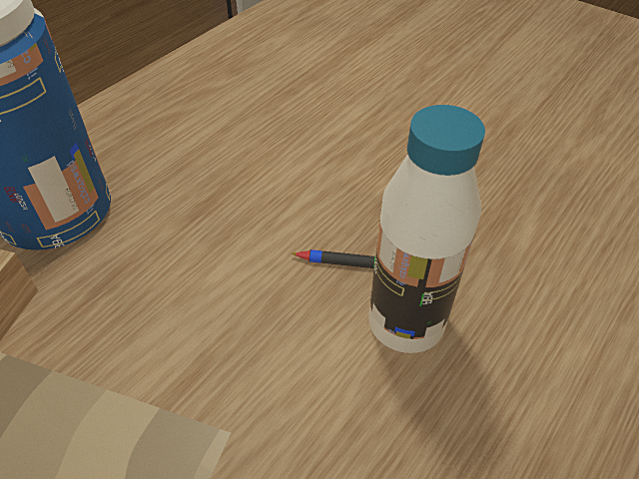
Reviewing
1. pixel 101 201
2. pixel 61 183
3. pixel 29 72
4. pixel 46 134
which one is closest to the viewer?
pixel 29 72

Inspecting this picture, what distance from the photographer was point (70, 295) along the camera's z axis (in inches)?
13.81

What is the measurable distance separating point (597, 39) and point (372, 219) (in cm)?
32.8

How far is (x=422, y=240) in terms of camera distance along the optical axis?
0.833ft

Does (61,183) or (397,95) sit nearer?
(61,183)

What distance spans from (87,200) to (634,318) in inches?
13.45

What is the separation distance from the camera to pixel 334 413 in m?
0.302

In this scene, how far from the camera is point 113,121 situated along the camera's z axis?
464mm

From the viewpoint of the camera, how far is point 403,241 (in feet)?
0.854

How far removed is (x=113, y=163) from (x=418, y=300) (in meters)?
0.264

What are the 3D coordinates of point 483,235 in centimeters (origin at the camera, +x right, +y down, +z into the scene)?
(11.0, -0.3, 38.4)

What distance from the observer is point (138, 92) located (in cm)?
49.0

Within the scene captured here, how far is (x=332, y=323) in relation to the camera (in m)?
0.338

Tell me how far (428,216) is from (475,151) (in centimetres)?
3.4

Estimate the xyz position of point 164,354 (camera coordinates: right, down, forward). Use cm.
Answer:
(-8.7, 6.5, 32.4)

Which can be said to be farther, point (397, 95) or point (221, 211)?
point (397, 95)

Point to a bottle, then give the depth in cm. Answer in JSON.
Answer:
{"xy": [426, 229], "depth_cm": 25.0}

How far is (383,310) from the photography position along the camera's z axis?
30.8cm
